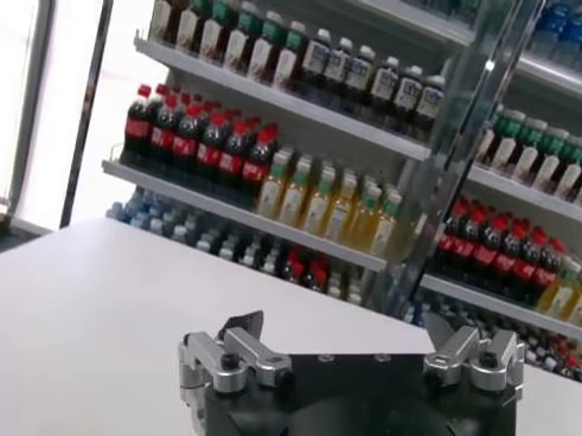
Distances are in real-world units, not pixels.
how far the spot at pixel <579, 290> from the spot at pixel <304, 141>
1043 mm
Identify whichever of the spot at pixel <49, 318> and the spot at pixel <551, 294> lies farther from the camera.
The spot at pixel <551, 294>
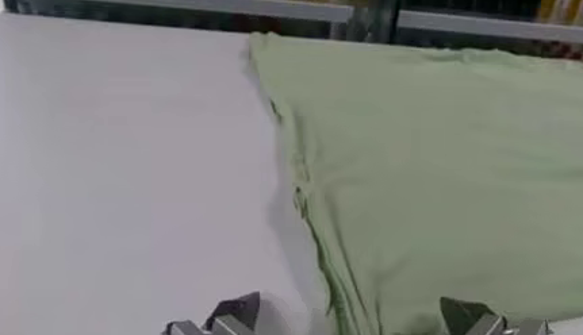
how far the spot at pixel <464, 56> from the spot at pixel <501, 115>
183 mm
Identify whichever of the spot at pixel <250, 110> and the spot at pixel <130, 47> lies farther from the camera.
The spot at pixel <130, 47>
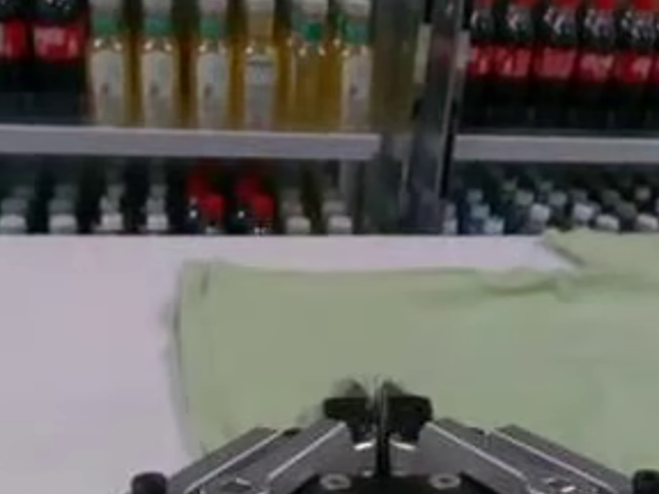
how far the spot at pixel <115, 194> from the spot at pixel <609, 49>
832 mm
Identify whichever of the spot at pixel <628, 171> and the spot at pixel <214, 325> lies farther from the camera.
The spot at pixel <628, 171>
